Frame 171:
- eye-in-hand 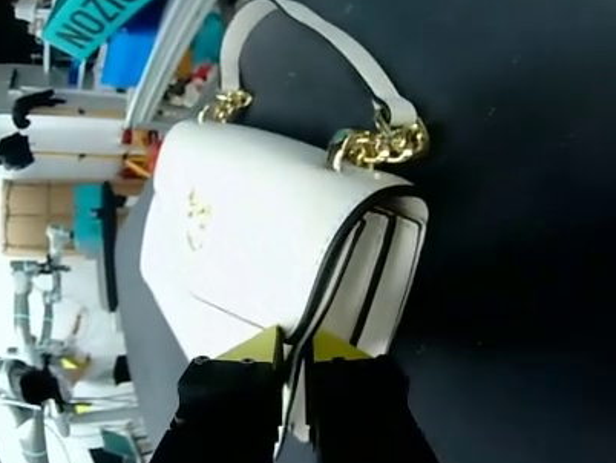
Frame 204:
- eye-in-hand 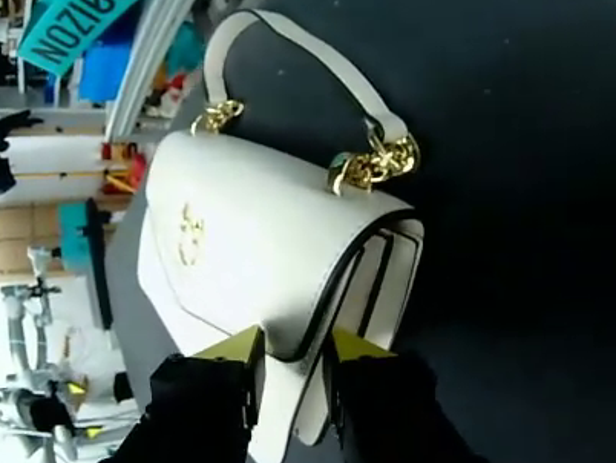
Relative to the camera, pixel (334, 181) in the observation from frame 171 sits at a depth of twelve centimetres.
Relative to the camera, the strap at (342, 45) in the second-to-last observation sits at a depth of fourteen centimetres.
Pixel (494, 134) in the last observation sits ten centimetres from the camera.
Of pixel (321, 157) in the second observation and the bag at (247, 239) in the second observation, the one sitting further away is pixel (321, 157) in the second observation.
